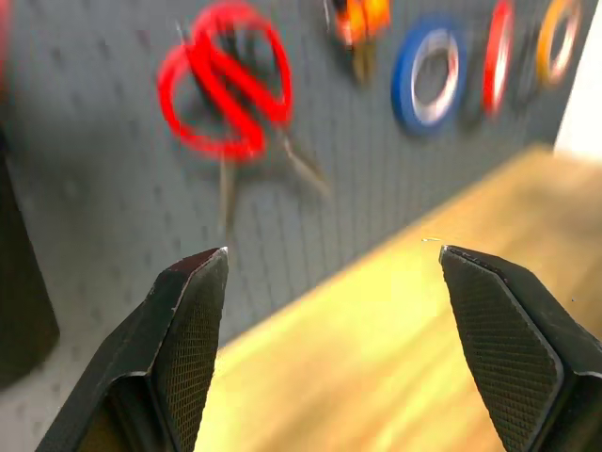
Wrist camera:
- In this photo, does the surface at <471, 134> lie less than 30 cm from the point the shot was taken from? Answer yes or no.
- No.
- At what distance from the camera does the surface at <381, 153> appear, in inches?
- Its depth is about 16.4 in.
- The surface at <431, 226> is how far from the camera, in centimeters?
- It's about 50.6 cm away.
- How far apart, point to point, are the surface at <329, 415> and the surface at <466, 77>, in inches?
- It's about 16.0 in.
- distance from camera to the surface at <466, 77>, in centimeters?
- It's 44.5 cm away.
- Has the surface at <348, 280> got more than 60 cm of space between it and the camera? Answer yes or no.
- No.
